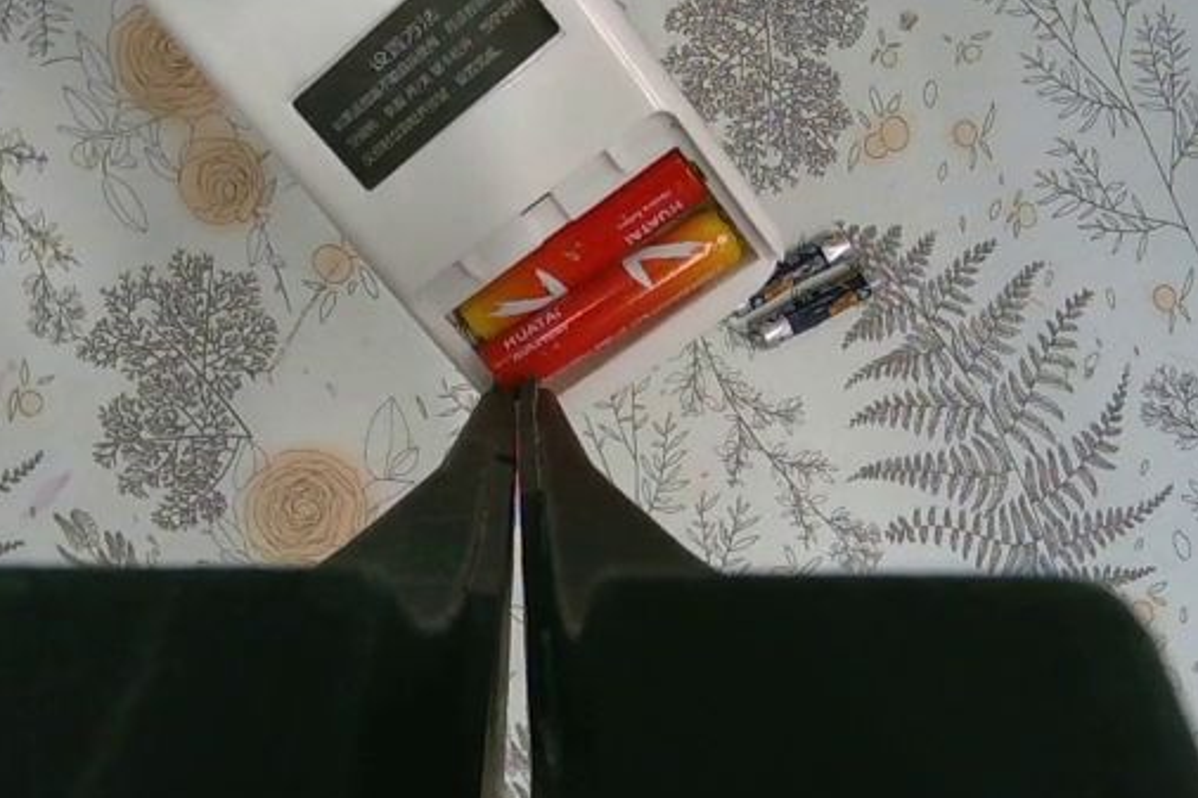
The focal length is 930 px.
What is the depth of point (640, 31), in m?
0.295
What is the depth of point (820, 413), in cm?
30.0
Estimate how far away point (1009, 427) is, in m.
0.304
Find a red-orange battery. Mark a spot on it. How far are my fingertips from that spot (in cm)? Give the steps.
Where the fingertips would meet: pixel (520, 409), depth ≈ 14.9 cm
Red-orange battery: pixel (699, 249), depth ≈ 14.0 cm
Forward = object depth − fingertip depth = 14.0 − 14.9 = -0.9 cm
Right of the fingertips ≈ 2.7 cm
Down from the fingertips ≈ -2.5 cm
Straight-line distance = √(forward² + right² + down²) = √((-0.9)² + 2.7² + (-2.5)²) = 3.8 cm
